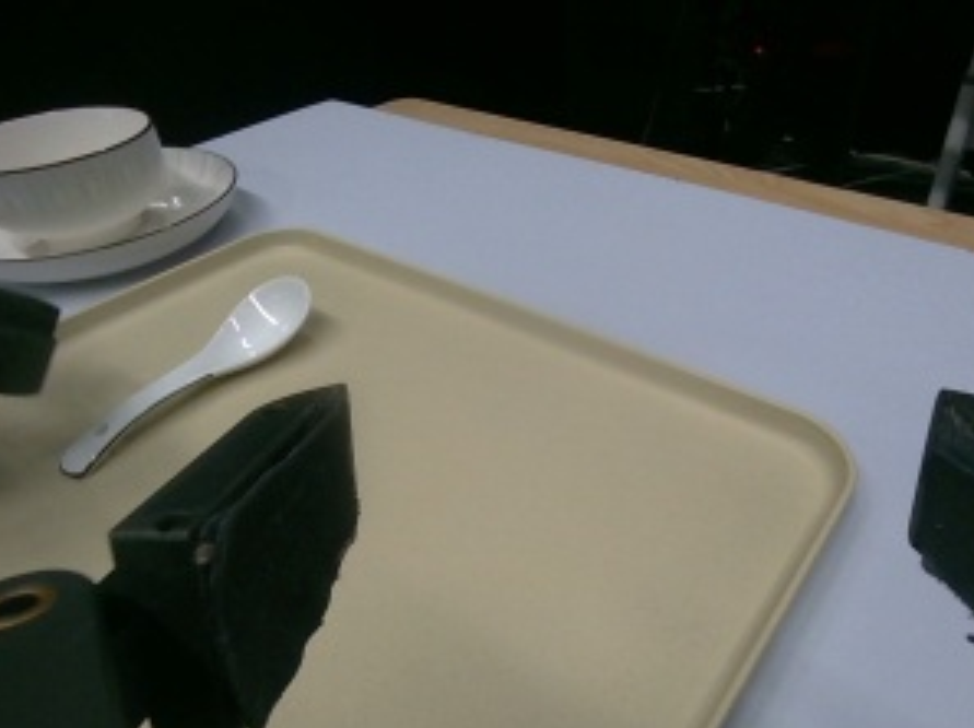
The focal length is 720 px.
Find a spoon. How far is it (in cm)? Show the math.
Pixel: (260, 323)
Edge pixels: (74, 473), (307, 287)
Apparent size = sqrt((307 - 74)^2 + (473 - 287)^2) = 298 px
Actual size: about 13.2 cm
Distance from the camera = focal length * actual size / apparent size = 720 * 13.2 / 298 = 31.9 cm
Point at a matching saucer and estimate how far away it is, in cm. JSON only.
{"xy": [185, 214], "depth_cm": 46.8}
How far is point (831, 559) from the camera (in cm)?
25.0
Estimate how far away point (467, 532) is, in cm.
26.2
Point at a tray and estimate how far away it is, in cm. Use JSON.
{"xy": [605, 500], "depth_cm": 27.2}
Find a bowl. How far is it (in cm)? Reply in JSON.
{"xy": [54, 172], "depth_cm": 38.7}
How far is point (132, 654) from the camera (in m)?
0.063
